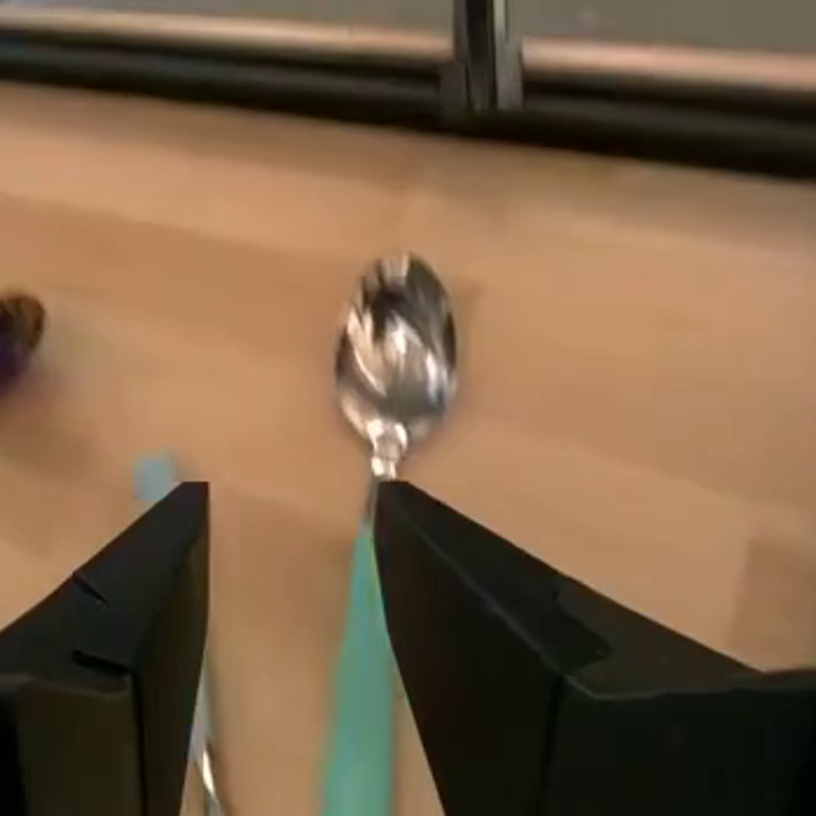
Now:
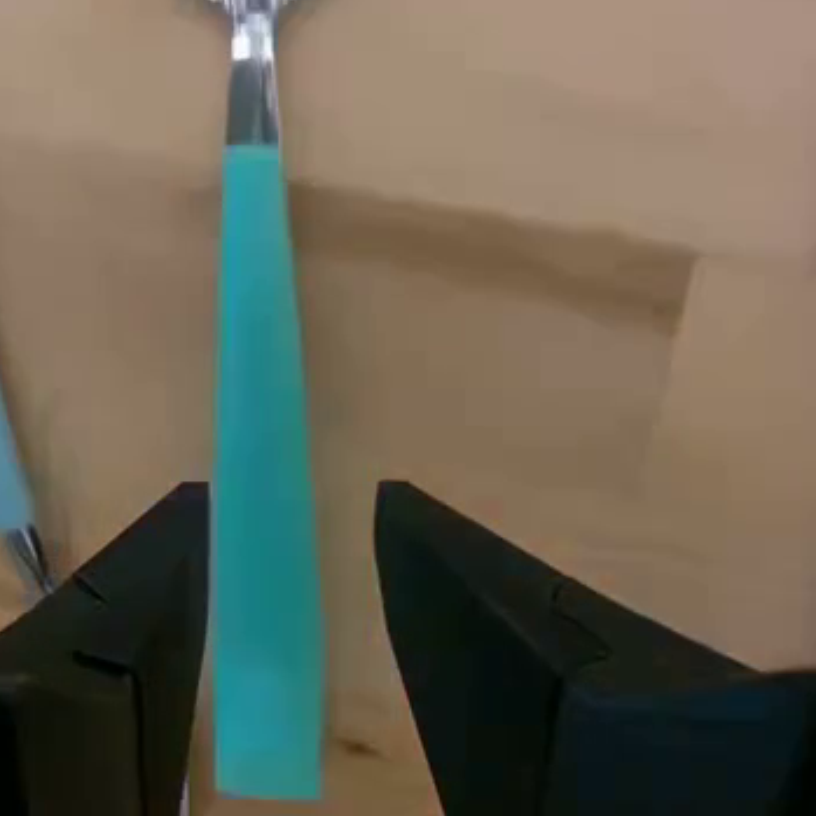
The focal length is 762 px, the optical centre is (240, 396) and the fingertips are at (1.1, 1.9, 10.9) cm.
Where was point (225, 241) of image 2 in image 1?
[352, 580]
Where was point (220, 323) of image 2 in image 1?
[343, 626]
